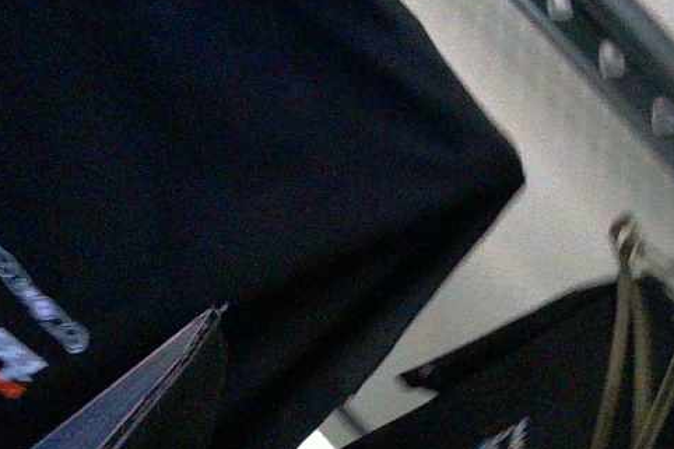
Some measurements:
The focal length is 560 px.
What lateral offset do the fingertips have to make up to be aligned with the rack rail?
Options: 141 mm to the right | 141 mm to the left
141 mm to the right
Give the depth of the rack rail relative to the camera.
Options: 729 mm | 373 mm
373 mm
